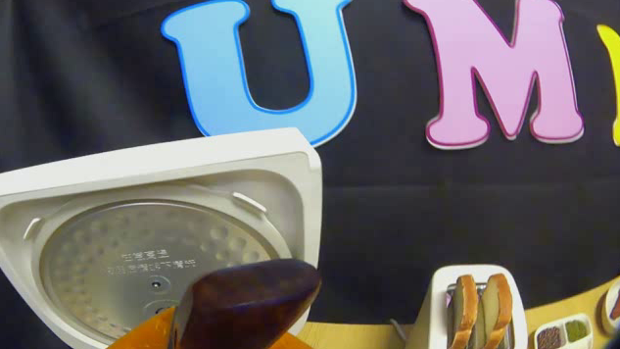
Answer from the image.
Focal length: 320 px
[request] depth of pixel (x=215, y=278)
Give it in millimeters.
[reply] 67
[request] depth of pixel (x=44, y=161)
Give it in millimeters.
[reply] 514
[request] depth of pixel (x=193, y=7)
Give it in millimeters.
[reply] 441
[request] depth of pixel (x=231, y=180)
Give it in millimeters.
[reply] 175
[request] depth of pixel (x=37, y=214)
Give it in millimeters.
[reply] 135
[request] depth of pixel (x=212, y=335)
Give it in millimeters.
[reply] 62
